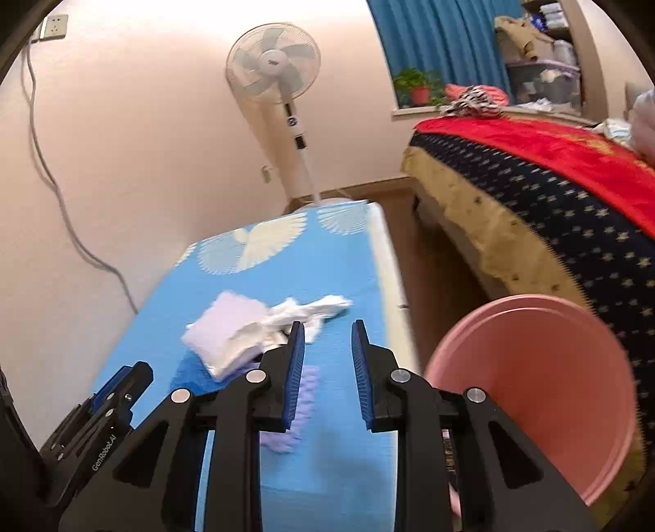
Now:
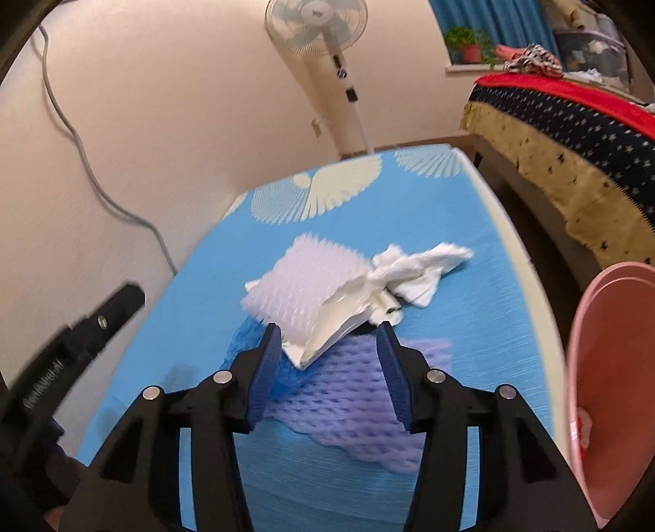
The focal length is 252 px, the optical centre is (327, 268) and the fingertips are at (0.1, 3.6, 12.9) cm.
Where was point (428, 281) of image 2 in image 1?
[314, 324]
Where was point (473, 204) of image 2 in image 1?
[366, 259]
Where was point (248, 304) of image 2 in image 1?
[186, 339]
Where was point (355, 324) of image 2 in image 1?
[253, 355]
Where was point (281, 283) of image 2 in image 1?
[207, 325]
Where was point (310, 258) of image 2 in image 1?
[224, 311]
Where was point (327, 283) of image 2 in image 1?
[232, 328]
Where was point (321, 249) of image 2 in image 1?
[233, 304]
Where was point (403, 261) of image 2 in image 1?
[291, 311]
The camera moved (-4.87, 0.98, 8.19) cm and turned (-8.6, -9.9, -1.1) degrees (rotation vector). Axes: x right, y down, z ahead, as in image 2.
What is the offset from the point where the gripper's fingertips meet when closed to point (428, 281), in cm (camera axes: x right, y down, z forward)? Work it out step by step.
Same point in image 1: (314, 324)
Lens distortion: too large to triangulate
Estimated depth ≈ 18.8 cm
Right of the camera ≈ 8.0 cm
Down from the camera ≈ 1.0 cm
Offset = (right, down, depth) - fingertips = (8.0, 1.0, 18.8) - (0.1, 3.6, 12.9) = (7.9, -2.6, 5.9) cm
Would the fingertips close on that exact spot? no
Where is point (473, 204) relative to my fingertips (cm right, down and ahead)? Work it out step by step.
Same point in image 1: (366, 259)
Lens distortion: too large to triangulate
Estimated depth ≈ 23.5 cm
Right of the camera ≈ 16.0 cm
Down from the camera ≈ -7.1 cm
Offset = (right, down, depth) - fingertips = (16.0, -7.1, 23.5) - (0.1, 3.6, 12.9) = (15.9, -10.7, 10.6) cm
Would the fingertips close on that exact spot? no
